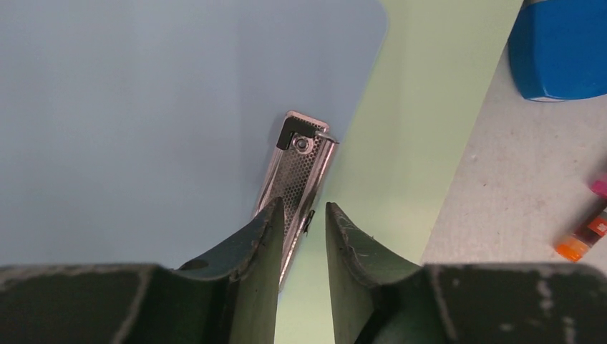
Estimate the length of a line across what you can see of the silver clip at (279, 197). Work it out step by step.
Physical size ~ 2.9 cm
Opposite edges: (261, 191), (313, 209)
Size in pixels = sqrt((313 - 261)**2 + (209 - 191)**2) = 55 px
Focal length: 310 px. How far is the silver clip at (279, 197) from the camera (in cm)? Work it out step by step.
Distance from the camera = focal length * physical size / size in pixels = 310 * 2.9 / 55 = 16.3 cm
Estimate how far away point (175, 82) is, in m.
0.162
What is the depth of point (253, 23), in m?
0.146
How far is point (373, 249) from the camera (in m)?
0.089
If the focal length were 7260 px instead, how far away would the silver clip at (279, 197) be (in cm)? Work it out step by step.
Distance from the camera = focal length * physical size / size in pixels = 7260 * 2.9 / 55 = 382.8 cm
